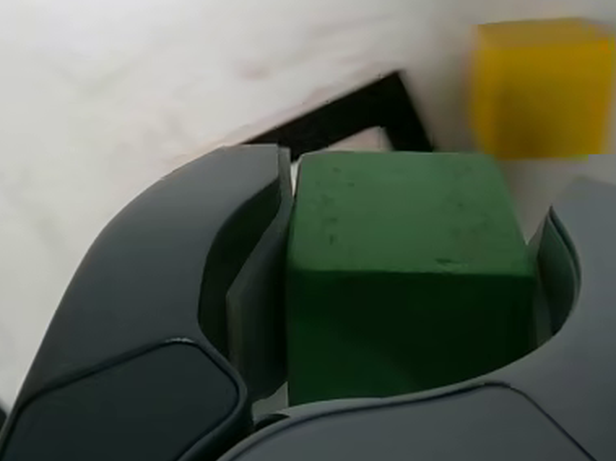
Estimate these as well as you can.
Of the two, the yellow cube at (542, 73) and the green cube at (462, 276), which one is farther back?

The yellow cube.

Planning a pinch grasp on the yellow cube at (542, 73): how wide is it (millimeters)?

47 millimeters.

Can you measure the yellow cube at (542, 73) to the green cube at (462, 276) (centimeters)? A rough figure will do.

13 centimeters.

